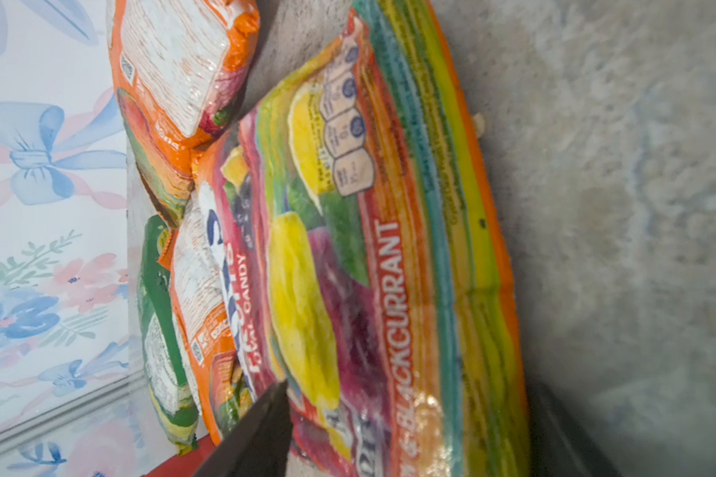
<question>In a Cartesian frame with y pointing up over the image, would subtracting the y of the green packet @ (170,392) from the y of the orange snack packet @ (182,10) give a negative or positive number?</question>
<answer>Positive.</answer>
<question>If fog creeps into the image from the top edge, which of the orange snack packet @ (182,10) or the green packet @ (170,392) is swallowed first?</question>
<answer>The orange snack packet.</answer>
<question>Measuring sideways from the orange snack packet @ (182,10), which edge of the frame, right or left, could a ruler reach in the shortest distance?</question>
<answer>Left.</answer>
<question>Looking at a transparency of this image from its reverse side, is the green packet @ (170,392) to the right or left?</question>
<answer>Right.</answer>
